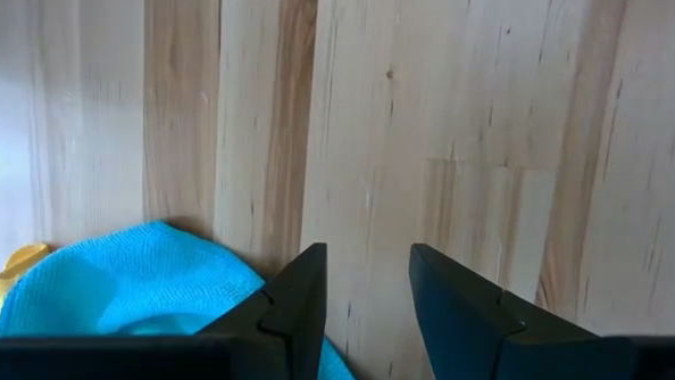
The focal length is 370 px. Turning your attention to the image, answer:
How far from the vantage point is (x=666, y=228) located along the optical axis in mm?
105

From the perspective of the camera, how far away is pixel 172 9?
6.49 inches

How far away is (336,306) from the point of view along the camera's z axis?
14.7 cm

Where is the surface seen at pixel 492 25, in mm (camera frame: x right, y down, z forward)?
(50, -53, 118)

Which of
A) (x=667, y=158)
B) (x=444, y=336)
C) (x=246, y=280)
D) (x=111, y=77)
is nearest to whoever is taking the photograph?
(x=444, y=336)

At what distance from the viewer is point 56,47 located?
0.639ft

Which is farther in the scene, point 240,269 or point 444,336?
point 240,269

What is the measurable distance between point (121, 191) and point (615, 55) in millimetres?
211

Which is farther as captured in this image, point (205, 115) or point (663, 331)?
point (205, 115)

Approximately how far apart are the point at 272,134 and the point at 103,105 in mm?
99

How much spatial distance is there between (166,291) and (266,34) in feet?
0.40

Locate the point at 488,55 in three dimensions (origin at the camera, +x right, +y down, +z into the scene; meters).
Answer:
(0.049, -0.044, 0.119)

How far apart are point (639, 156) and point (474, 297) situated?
0.08 meters

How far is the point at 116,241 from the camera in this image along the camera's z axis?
17.2 centimetres

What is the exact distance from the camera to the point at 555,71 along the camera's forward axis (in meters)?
0.11

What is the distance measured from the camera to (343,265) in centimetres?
14.4

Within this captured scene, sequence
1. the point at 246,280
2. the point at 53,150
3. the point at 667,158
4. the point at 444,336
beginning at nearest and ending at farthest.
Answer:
1. the point at 444,336
2. the point at 667,158
3. the point at 246,280
4. the point at 53,150

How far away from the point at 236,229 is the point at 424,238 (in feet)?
0.27

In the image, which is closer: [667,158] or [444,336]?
[444,336]

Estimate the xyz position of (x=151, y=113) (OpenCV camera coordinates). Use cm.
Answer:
(-8.8, -3.6, 17.4)

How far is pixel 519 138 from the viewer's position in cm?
11.8

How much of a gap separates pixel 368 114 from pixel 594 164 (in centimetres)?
7.4

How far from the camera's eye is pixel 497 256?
12.3 cm
